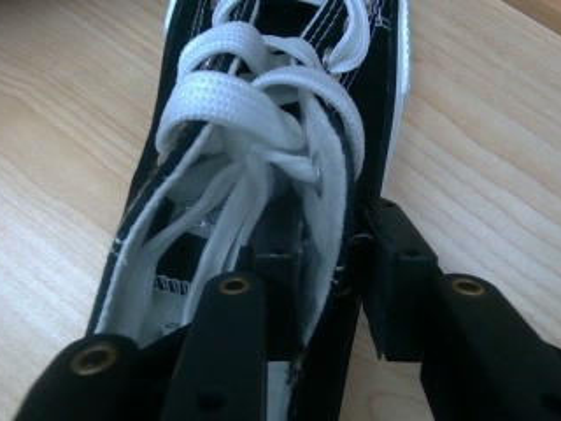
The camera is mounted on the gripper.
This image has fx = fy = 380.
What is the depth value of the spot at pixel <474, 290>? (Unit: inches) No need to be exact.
3 in or so.
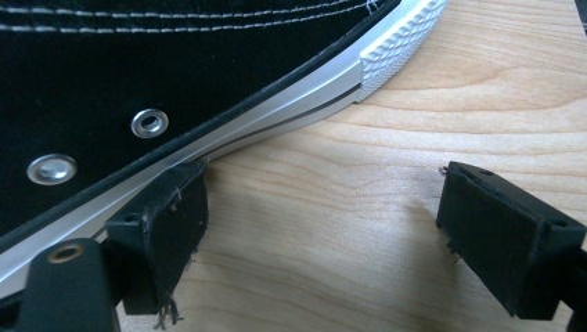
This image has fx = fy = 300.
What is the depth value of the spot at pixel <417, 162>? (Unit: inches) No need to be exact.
5 in or so.
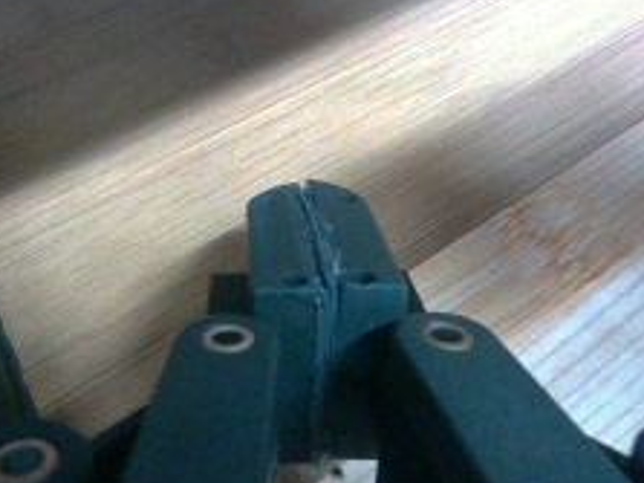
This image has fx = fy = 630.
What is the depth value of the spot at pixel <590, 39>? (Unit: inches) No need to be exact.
6 in or so.
